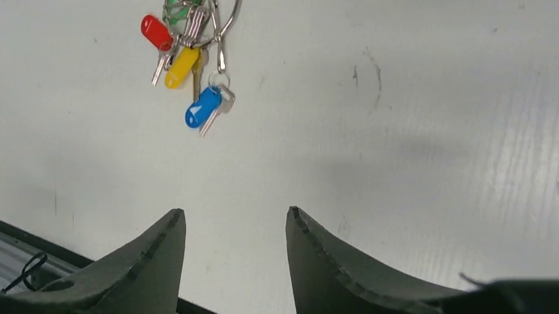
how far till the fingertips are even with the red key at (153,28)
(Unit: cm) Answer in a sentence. Along where the gripper points, the separation between its tips and the red key at (153,28) is 26 centimeters.
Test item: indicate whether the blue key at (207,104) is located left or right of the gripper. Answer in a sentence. Aligning the TCP with the blue key at (207,104) requires a shift to the left.
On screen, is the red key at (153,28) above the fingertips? Yes.
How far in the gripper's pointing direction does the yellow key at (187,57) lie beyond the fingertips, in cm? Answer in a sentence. The gripper's remaining advance to be level with the yellow key at (187,57) is 22 centimeters.
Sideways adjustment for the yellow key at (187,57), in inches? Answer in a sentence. To be in line with the yellow key at (187,57), the fingertips should slide 2 inches left.
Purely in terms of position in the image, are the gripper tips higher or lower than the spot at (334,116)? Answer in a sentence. The gripper tips are lower in the image.
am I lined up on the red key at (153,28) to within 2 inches no
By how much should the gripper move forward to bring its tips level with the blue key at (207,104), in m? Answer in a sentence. The gripper's remaining advance to be level with the blue key at (207,104) is 0.18 meters.
